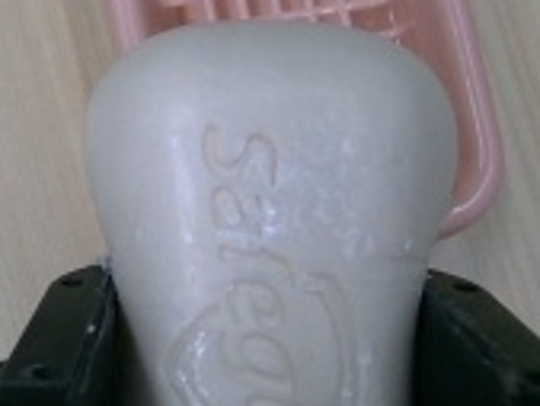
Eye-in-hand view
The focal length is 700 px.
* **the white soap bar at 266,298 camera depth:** 69 mm
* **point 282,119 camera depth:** 72 mm
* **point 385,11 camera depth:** 195 mm
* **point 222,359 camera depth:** 68 mm
